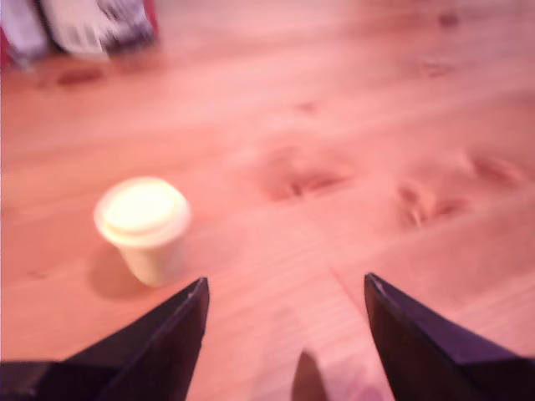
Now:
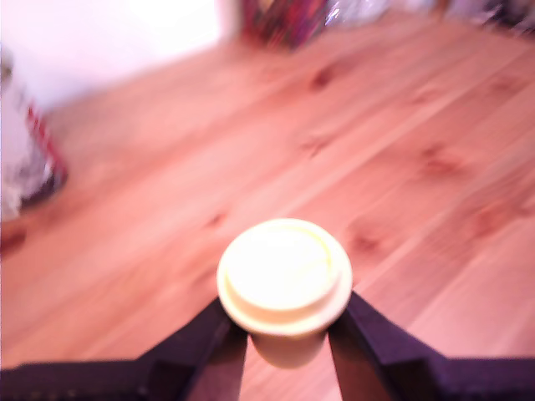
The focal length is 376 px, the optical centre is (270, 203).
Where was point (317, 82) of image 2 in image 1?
[442, 20]
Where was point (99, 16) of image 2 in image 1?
out of view
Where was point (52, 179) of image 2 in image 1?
[141, 31]
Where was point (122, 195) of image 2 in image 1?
[208, 66]
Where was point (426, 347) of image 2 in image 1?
on the gripper
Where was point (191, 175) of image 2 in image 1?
[286, 66]
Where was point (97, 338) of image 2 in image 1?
[154, 175]
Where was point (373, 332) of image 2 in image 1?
on the gripper
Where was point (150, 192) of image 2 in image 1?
[238, 69]
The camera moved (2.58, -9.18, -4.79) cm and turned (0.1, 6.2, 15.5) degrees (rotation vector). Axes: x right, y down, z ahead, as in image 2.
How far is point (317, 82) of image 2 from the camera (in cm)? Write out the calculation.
In image 1: (442, 20)
Lens distortion: small
Without the rotation = (442, 20) rotated by (-0.1, -6.2, -15.5) degrees = (343, -5)
Parallax in y = -5 − 82 = -87 px
Pixels from centre = -5 − 203 = -208 px
Depth = (focal length × move down − pixels from centre × move ahead) ÷ parallax = (376 × (-9.18) − (-208) × (-4.79)) ÷ (-87) = (-3451.68 − 996.32) ÷ (-87) = -4448 ÷ (-87) = 51.1 cm
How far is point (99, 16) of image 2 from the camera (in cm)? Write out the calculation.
In image 1: out of view, so can't triangulate
Depth by eye ≈ 48.5 cm
